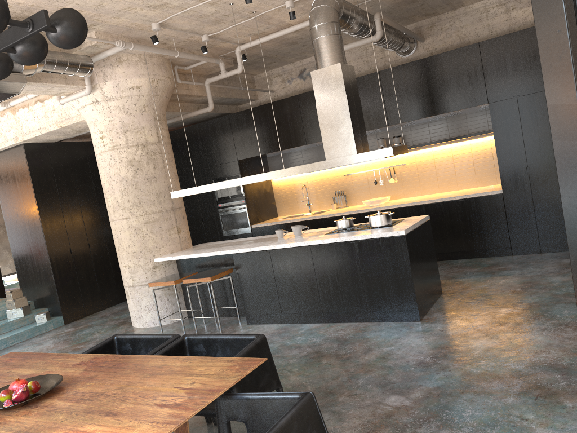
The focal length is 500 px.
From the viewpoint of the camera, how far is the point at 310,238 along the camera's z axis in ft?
18.9

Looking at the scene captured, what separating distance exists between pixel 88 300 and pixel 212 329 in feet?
11.4

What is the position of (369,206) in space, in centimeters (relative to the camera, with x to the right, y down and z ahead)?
(140, -18, 857)

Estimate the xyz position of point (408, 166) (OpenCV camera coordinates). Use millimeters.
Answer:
(2084, -864, 8656)

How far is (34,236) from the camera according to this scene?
8227 mm

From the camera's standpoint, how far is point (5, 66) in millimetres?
2646

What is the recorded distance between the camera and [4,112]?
7.87m

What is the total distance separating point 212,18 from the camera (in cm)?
622

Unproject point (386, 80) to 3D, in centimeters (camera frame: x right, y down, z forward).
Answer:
(149, -207, 759)

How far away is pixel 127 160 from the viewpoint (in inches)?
267

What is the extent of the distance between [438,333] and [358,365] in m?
0.90

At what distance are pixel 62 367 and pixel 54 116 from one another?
5.17 metres

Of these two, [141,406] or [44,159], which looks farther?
[44,159]

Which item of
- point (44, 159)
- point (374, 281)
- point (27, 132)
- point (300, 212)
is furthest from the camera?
point (300, 212)

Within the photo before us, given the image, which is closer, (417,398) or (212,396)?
(212,396)

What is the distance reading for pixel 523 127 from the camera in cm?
678

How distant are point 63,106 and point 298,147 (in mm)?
3754

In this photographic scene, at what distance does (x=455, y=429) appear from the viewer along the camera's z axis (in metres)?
3.01

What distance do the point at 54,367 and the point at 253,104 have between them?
755 centimetres

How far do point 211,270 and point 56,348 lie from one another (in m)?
2.47

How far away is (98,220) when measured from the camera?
904 centimetres

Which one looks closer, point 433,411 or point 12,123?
point 433,411

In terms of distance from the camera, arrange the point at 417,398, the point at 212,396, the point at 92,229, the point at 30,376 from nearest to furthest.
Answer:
the point at 212,396 < the point at 30,376 < the point at 417,398 < the point at 92,229
